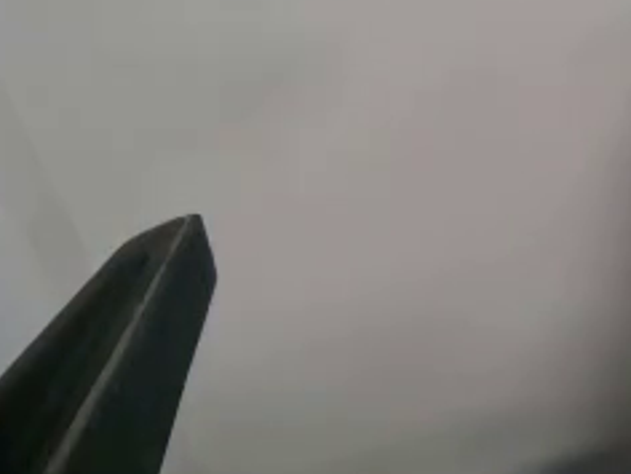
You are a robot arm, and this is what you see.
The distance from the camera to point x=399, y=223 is 18.5 inches.
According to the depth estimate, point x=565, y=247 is 20.6 inches from the camera.
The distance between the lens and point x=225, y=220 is 17.1 inches.
